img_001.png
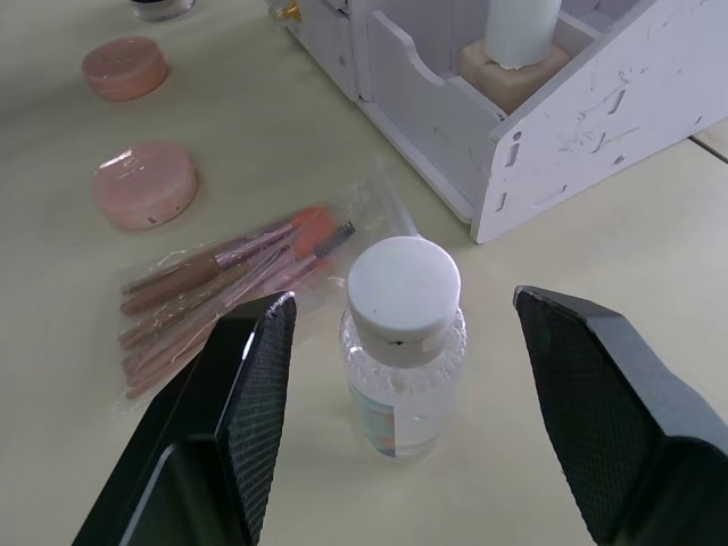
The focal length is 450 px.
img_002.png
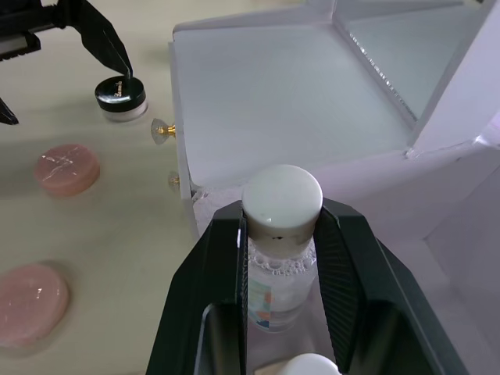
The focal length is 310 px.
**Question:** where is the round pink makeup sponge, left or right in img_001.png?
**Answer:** left

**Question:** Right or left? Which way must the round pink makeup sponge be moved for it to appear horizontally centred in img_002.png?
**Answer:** right

